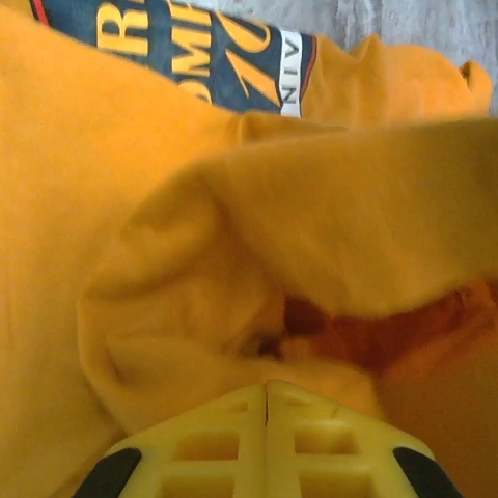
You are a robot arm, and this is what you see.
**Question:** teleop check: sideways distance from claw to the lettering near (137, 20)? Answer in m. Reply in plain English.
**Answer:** The TCP must translate sideways to align with the lettering near (137, 20), by 0.052 meters left.

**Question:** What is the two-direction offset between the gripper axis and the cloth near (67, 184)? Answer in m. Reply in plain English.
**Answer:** The sideways and vertical offset from the gripper's axis to the cloth near (67, 184) is 0.068 meters left and 0.033 meters up.

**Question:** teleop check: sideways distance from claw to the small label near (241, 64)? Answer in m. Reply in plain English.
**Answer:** The TCP must translate sideways to align with the small label near (241, 64), by 0.011 meters left.

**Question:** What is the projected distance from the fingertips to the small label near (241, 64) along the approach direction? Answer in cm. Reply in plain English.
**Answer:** Ignoring sideways offset, the small label near (241, 64) is ahead of the fingertips along the tool axis by 15.8 centimeters.

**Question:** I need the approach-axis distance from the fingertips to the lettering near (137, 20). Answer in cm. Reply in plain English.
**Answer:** The approach depth from the fingertips to the lettering near (137, 20) is about 12.0 centimeters.

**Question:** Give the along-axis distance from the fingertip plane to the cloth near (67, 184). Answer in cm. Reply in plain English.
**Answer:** The approach depth from the fingertips to the cloth near (67, 184) is about 6.6 centimeters.

